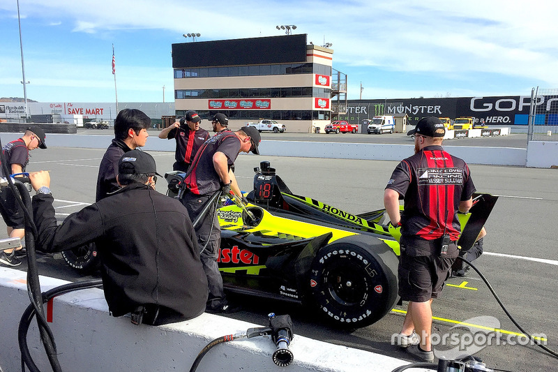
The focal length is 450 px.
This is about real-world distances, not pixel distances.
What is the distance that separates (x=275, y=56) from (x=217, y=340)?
55.0m

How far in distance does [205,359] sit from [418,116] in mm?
63391

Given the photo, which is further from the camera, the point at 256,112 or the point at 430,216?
the point at 256,112

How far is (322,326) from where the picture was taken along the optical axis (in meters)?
3.78

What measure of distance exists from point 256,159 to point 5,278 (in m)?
16.2

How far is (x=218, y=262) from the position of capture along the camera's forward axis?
165 inches

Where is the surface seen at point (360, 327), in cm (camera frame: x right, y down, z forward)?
(66, 115, 362)

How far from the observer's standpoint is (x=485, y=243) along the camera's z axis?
21.1ft

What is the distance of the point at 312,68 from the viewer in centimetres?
5341

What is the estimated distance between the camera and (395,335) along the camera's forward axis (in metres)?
3.62

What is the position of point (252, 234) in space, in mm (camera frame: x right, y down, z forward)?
(-257, 479, 4371)

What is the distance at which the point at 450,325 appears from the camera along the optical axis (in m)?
3.86

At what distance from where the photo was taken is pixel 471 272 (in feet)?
17.3

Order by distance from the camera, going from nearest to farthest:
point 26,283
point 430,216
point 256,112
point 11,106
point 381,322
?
point 26,283 < point 430,216 < point 381,322 < point 256,112 < point 11,106

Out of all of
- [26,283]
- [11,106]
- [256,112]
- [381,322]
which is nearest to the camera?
[26,283]

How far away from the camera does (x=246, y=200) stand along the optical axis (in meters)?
4.79

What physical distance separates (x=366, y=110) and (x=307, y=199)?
202 ft

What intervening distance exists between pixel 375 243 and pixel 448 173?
2.67 ft

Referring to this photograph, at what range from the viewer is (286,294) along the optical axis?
3.78 metres

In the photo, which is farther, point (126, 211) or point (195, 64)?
point (195, 64)

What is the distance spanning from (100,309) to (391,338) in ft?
7.45

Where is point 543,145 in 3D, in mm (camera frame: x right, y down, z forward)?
(9588, -1465, 16141)

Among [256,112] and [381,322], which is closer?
[381,322]
